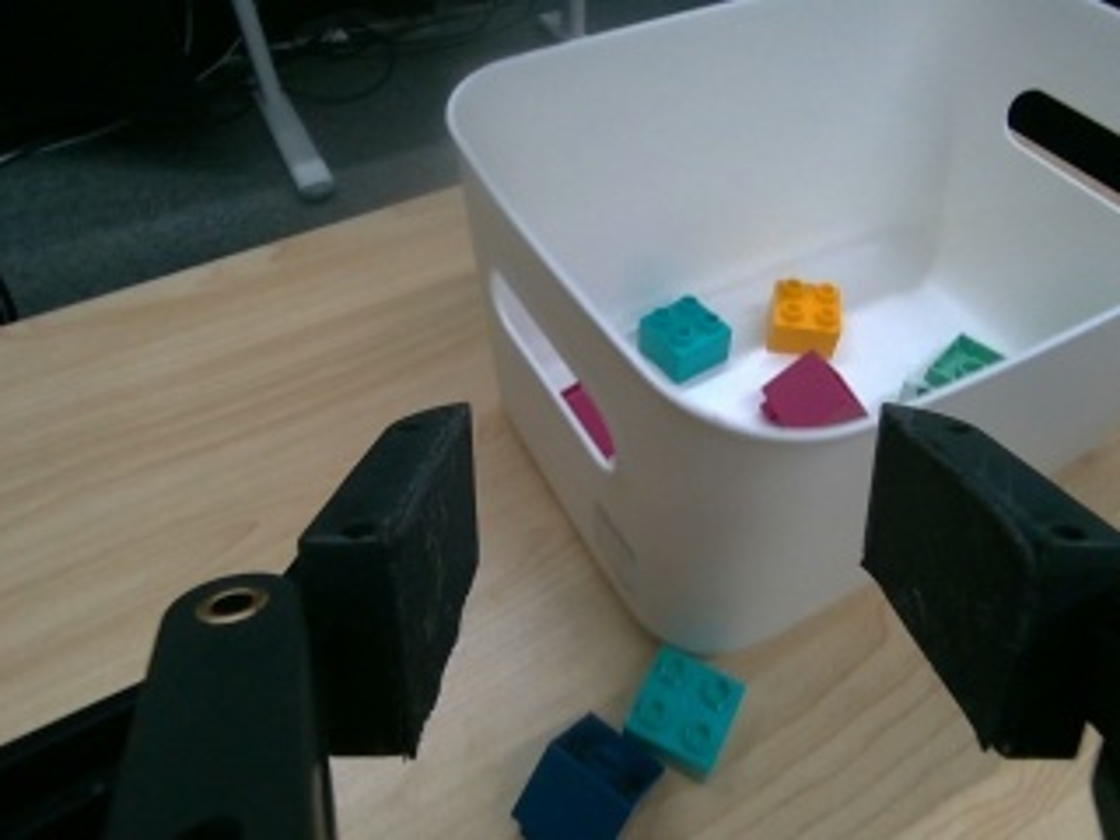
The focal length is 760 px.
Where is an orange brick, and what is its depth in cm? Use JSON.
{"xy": [803, 316], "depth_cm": 35.9}
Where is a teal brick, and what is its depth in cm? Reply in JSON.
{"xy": [687, 705], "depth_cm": 25.2}
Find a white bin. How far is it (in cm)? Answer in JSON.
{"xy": [733, 526], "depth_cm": 19.1}
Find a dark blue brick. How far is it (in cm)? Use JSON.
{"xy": [586, 778], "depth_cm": 22.6}
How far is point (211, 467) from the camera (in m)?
0.328
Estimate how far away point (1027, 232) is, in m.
0.349
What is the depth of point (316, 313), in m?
0.388
